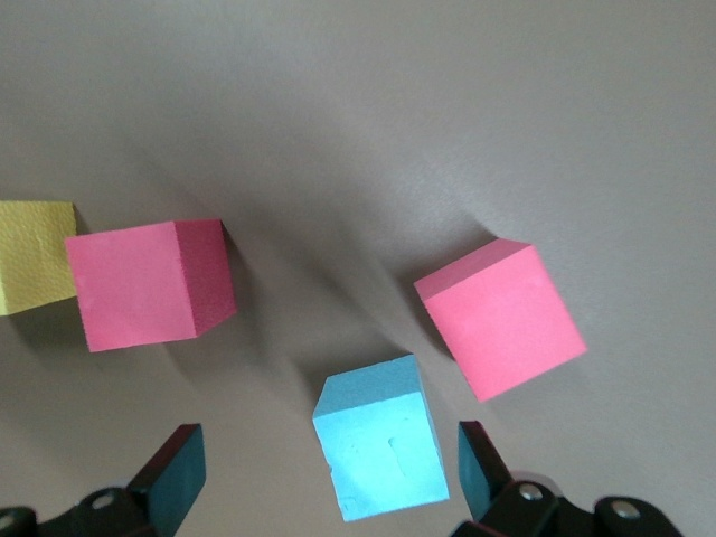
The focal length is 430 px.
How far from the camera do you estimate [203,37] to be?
252mm

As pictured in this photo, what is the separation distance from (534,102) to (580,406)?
7.36 inches

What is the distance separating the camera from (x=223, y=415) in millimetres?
284

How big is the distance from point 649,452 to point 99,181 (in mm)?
384

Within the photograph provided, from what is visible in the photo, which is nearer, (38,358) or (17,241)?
(17,241)

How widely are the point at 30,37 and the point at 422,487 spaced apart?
1.118ft

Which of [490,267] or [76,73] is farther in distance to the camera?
[76,73]

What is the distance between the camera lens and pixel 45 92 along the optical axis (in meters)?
0.261

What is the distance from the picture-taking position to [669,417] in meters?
0.266

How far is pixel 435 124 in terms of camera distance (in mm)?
252

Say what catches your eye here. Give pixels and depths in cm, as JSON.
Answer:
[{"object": "light-blue foam cube", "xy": [379, 448], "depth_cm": 21.9}]

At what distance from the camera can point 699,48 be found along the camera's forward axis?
0.238 metres

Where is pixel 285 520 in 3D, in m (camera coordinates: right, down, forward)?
(-0.051, 0.170, 0.291)

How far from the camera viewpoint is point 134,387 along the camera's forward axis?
285mm

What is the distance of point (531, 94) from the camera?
9.70 inches

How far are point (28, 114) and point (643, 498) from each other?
455mm

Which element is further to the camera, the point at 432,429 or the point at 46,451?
the point at 46,451

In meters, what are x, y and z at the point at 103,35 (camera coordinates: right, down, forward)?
(-0.153, -0.140, 0.255)
